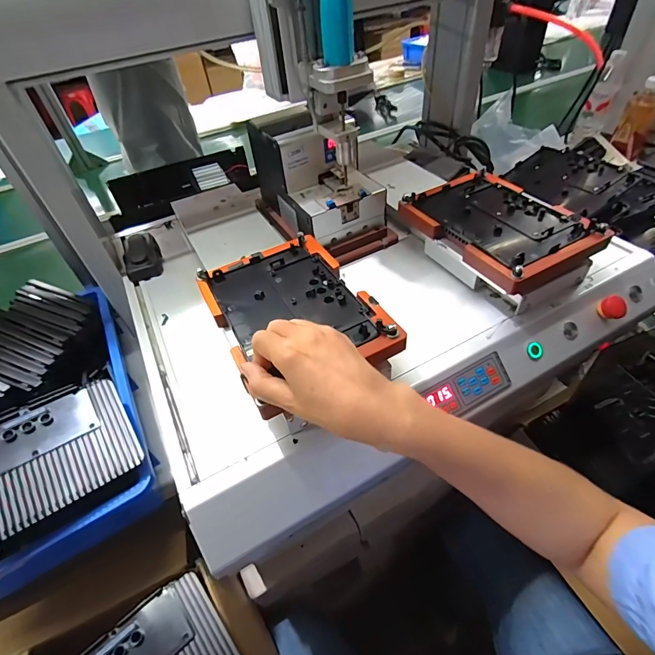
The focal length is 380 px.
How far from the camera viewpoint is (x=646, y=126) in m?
0.89

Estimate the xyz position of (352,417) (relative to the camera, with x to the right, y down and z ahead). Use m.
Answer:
(0.018, 0.064, 0.271)

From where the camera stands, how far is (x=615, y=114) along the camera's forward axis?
929 mm

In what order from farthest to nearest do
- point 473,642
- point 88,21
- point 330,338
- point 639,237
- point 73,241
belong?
point 473,642 > point 639,237 > point 73,241 > point 88,21 > point 330,338

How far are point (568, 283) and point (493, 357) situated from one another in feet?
0.51

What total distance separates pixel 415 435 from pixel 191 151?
1.16 metres

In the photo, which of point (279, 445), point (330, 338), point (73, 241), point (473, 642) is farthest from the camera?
point (473, 642)

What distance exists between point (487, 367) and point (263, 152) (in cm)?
43.8

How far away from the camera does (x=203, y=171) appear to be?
36.47 inches

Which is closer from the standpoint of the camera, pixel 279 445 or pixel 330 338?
pixel 330 338

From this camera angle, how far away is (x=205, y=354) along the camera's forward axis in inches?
18.28

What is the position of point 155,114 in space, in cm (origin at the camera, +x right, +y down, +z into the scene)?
(-46.7, -57.6, 103.0)

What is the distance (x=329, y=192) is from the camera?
550mm

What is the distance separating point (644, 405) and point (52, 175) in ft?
2.85

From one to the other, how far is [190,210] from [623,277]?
2.114 ft

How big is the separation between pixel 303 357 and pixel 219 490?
0.560ft

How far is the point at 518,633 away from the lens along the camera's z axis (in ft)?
1.77

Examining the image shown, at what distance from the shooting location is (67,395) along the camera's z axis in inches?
18.44

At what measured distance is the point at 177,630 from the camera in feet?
1.39

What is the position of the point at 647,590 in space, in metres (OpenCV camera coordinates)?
(0.213, 0.175, 0.254)

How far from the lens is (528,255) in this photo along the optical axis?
0.44 metres

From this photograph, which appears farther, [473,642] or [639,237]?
[473,642]

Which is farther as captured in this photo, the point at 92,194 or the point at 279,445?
the point at 92,194
